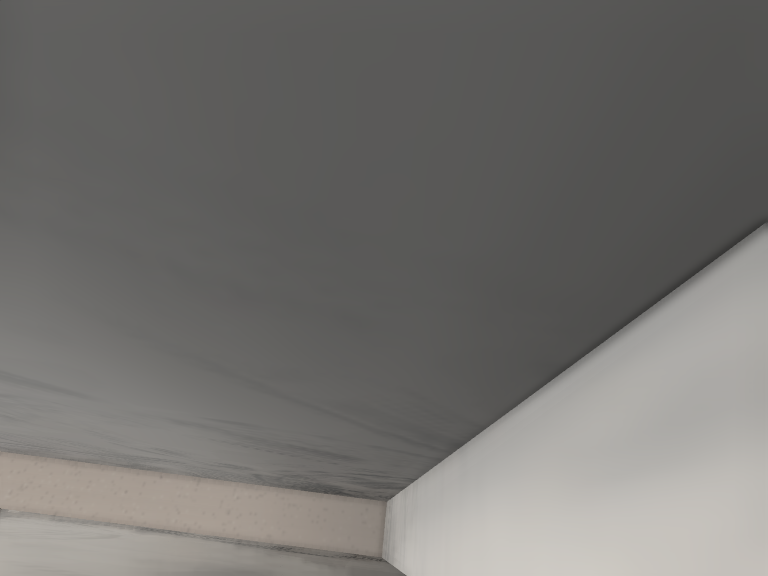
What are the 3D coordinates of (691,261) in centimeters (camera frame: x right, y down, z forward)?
(11.7, -1.0, 15.6)

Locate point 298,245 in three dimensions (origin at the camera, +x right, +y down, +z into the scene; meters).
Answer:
(-0.037, -0.018, 0.175)

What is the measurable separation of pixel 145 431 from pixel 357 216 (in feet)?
2.234

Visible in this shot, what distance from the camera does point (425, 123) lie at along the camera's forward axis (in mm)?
117

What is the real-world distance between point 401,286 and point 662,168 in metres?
0.110

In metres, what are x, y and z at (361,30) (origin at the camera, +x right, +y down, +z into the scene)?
(-0.005, -0.061, 0.098)

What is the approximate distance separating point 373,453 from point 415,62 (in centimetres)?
58.2

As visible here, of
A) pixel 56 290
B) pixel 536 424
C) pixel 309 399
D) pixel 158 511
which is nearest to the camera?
pixel 56 290

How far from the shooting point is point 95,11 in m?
0.101

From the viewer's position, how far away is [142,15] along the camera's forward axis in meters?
0.100

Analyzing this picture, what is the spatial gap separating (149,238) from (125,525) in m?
1.465

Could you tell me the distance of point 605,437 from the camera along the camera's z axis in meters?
0.207

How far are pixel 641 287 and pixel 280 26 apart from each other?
166 millimetres

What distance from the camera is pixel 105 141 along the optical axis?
0.137 metres

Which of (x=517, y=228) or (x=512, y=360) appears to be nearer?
(x=517, y=228)

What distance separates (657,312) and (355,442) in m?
0.440

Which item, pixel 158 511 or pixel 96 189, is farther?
pixel 158 511

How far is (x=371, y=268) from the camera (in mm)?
184

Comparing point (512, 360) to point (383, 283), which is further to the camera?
point (512, 360)

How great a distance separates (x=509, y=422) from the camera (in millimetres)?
344

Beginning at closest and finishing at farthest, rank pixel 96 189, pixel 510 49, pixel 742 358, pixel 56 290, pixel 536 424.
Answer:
pixel 510 49, pixel 742 358, pixel 96 189, pixel 56 290, pixel 536 424

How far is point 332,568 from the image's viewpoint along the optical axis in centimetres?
71.9

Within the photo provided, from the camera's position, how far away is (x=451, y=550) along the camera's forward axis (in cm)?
47.4
